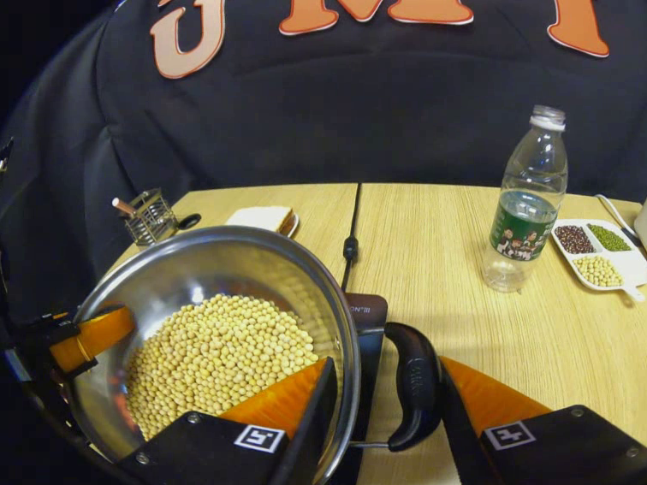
[request] distance from camera to the spot at <309, 146>? Use mm.
[reply] Approximately 483 mm.
[request] am i right that the spot at <205, 185> is further from camera than the spot at <496, 59>
(Y/N)
[reply] Y.
[request] Has the spot at <321, 77> got more than 200 mm of space between it and the camera? (Y/N)
[reply] Y.
[request] At what distance from the camera does the spot at <270, 195> appear? Use mm.
[reply] Approximately 468 mm.
[request] Tell me the distance from the viewpoint to the spot at <240, 239>. Use mm.
[reply] Approximately 221 mm.
[request] Checking: how far is the spot at <514, 110> from my camera right now? Use mm.
[reply] Approximately 311 mm.
[request] Compute the norm of the vector from the spot at <240, 239> to the spot at <270, 195>. Use mm.
[reply] Approximately 265 mm.
